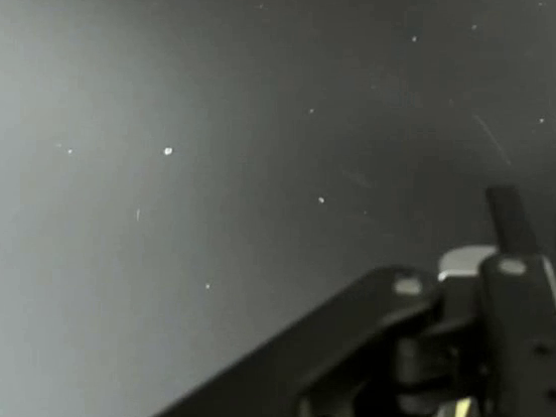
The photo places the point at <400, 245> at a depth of 265 millimetres.
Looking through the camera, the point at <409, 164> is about 268 millimetres away.
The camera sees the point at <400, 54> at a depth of 273 millimetres.
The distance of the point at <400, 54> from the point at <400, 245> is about 72 millimetres.
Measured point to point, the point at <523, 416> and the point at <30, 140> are 246 millimetres apart.
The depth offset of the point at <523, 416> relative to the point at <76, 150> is -207 millimetres.
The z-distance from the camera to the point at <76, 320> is 282 millimetres.
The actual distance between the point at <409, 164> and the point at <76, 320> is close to 130 millimetres.
